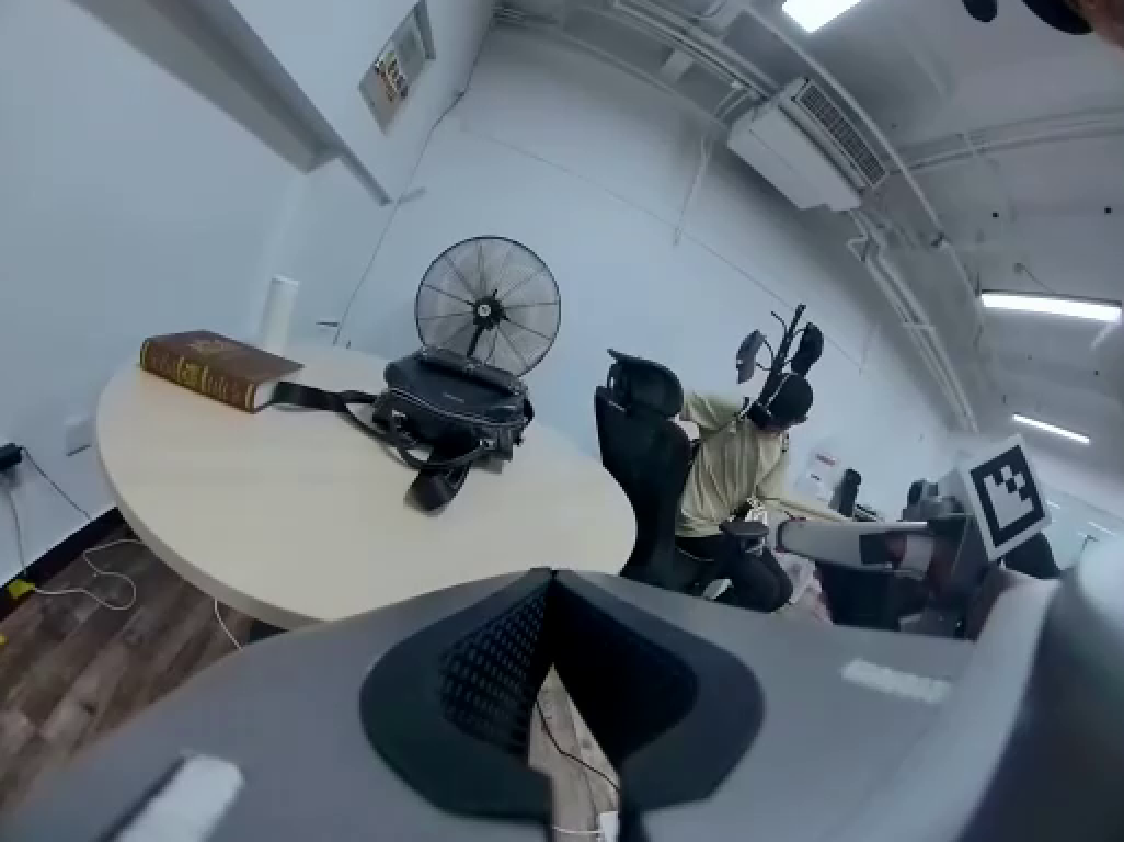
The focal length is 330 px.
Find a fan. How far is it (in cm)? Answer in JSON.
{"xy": [487, 299], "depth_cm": 163.5}
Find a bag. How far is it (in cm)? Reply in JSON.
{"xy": [452, 404], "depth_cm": 49.7}
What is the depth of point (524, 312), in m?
1.676
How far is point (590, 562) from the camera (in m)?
0.375
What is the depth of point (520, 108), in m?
1.656
